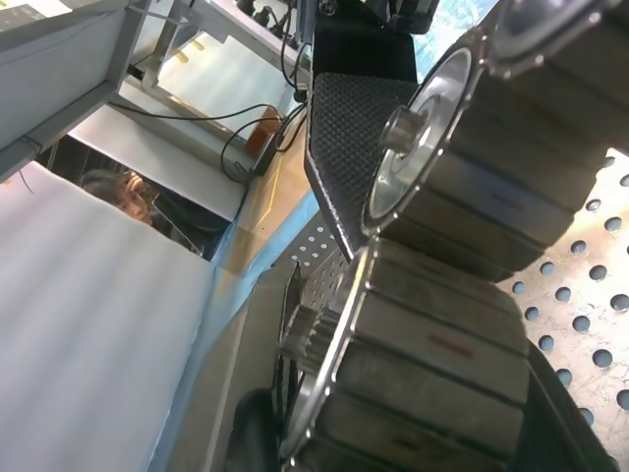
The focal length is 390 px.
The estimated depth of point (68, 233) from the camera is 688 millimetres.
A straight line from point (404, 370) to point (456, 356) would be 8 millimetres long.
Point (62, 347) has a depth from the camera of 577 millimetres.
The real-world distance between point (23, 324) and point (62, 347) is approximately 62 millimetres.
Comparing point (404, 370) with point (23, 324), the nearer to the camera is point (404, 370).
